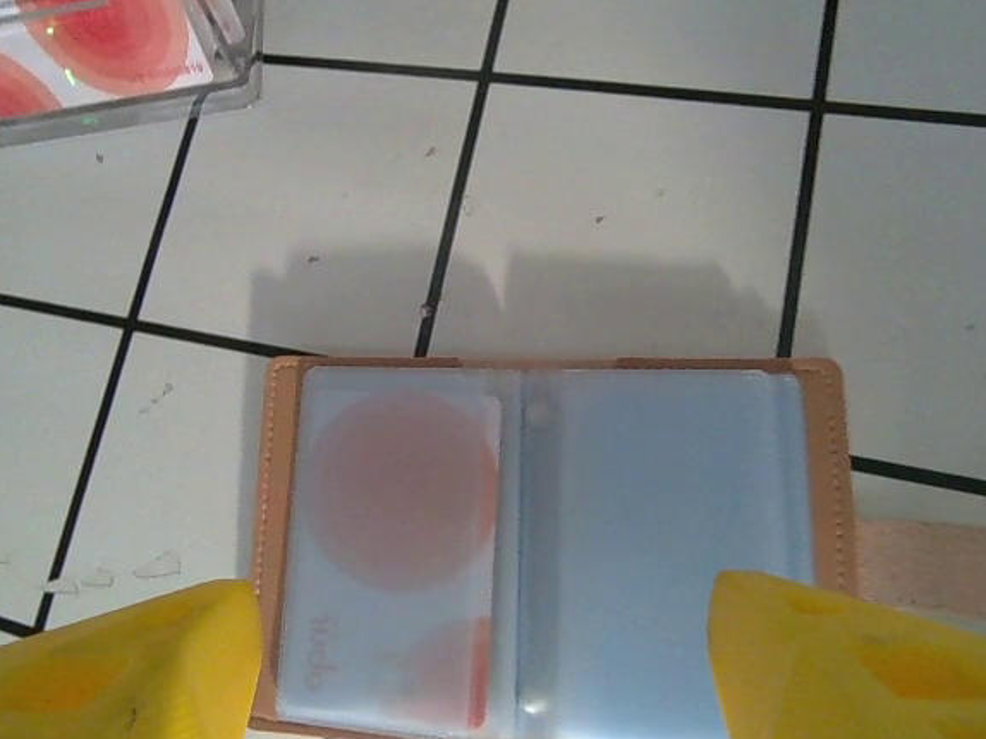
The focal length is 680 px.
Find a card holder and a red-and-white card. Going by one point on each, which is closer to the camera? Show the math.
Card holder: at (672, 545), depth ≈ 17.1 cm
Red-and-white card: at (88, 12), depth ≈ 20.8 cm
Comparison: 17.1 < 20.8
Answer: card holder
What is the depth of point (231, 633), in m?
0.09
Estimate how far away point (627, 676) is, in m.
0.17
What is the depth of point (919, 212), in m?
0.18
